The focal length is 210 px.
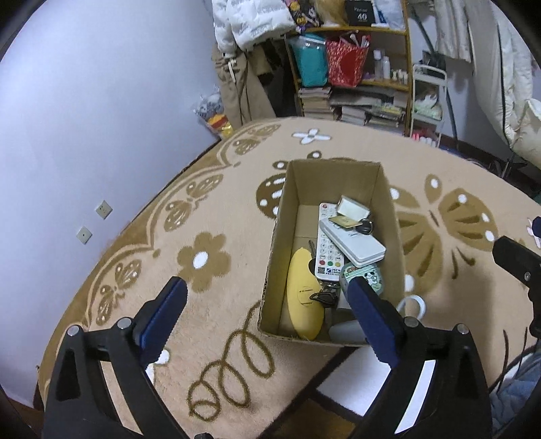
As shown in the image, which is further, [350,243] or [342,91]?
[342,91]

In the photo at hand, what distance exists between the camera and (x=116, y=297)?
1.148 feet

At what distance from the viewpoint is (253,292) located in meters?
0.31

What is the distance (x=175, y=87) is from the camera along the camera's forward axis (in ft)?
3.38

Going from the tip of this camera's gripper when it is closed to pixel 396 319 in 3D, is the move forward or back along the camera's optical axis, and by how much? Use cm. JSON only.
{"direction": "back", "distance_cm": 6.3}

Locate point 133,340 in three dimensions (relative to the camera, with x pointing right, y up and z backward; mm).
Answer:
(-52, -46, -58)

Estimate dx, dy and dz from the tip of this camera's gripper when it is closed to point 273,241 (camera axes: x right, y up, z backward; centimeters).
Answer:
(0.6, 1.1, -10.0)

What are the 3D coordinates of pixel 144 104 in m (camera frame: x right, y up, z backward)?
(-0.730, 0.687, -0.931)

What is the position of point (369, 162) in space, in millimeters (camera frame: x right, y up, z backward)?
(150, 85, -273)

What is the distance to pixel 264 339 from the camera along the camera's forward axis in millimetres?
262

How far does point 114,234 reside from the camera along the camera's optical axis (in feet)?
3.45

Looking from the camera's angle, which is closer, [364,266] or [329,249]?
[364,266]

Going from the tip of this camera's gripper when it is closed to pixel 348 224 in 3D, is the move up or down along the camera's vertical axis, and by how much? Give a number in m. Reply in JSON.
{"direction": "up", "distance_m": 0.030}

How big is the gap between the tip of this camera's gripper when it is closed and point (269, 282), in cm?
9.2

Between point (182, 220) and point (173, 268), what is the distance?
4.96 inches

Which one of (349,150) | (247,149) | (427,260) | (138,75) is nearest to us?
(427,260)

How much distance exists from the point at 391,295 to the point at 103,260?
2.133ft

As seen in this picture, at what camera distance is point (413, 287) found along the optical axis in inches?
9.83

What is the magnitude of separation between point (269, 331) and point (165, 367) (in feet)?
0.66

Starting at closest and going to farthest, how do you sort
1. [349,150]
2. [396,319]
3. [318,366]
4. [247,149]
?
[396,319] → [318,366] → [349,150] → [247,149]

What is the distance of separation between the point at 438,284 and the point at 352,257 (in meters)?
0.17

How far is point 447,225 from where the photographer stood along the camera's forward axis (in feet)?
0.93

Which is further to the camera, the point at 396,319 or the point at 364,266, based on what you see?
the point at 364,266

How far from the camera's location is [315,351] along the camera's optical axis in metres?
0.24

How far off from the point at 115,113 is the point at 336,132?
1.14 m

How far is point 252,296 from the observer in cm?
30.4

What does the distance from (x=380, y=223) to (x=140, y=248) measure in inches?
19.59
